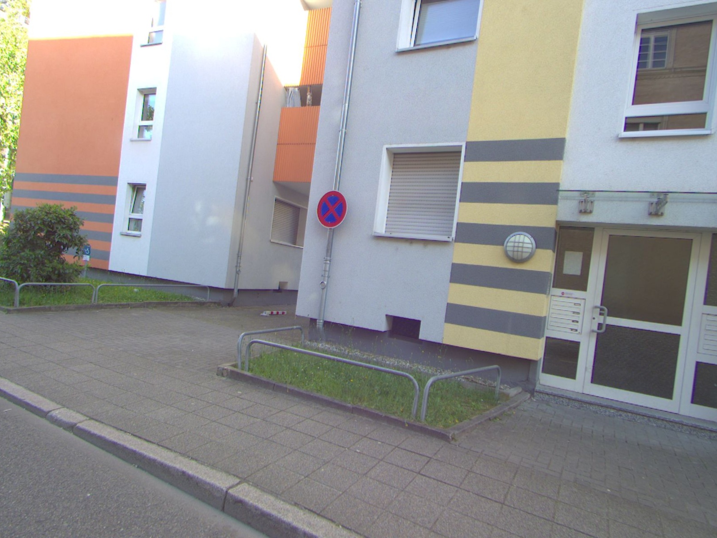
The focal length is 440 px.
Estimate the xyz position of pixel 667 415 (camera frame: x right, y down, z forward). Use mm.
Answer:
(3685, 1684, 5443)

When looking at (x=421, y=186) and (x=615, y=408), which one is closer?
(x=615, y=408)

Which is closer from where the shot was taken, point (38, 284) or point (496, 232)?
point (496, 232)

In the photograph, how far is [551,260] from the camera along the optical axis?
5.82 meters

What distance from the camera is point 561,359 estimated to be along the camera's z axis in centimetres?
610

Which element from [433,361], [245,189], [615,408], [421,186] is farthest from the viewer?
[245,189]

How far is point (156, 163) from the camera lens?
1283 cm

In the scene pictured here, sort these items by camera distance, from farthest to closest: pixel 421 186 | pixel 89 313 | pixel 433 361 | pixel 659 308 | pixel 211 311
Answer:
pixel 211 311 > pixel 89 313 > pixel 659 308 > pixel 421 186 > pixel 433 361

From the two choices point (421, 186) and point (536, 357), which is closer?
point (536, 357)

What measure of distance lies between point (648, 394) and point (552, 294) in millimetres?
1597

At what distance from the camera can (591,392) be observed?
233 inches

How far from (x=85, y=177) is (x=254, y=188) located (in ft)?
20.3

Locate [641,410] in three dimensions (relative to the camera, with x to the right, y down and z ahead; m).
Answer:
(3.43, 1.66, 5.53)

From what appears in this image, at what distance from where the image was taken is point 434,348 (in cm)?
660

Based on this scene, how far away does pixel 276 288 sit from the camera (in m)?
14.0

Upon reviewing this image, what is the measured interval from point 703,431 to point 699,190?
259 cm

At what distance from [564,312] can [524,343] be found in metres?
0.73

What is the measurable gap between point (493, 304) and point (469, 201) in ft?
4.65

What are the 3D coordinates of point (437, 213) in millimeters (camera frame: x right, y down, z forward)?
(1199, -810, 6828)

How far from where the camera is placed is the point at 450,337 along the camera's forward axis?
249 inches

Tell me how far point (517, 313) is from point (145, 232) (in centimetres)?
1104

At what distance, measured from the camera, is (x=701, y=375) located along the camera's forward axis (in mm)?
5451

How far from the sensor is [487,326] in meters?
6.11
